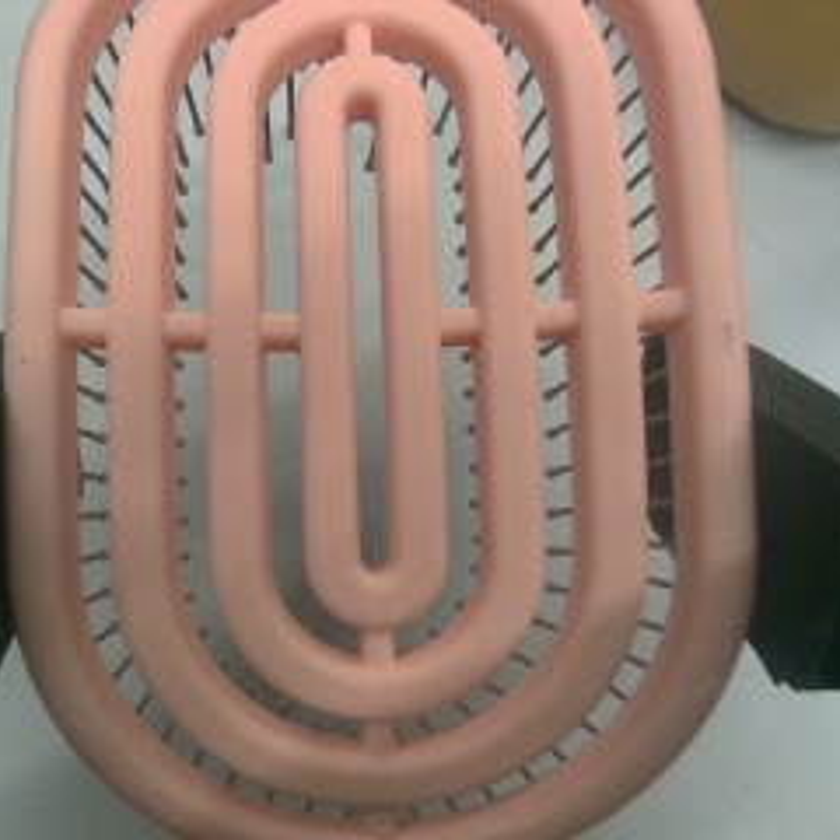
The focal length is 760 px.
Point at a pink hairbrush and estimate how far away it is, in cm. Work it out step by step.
Pixel: (372, 631)
Edge pixels: (8, 420), (747, 420)
Span in pixels = 747 - 8 = 739 px
Real span ≈ 7.3 cm
Distance from the camera = focal length × real span / span in pixels = 760 × 7.3 / 739 = 7.5 cm
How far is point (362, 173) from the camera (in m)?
0.17
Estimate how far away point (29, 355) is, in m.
0.08
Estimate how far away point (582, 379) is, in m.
0.07
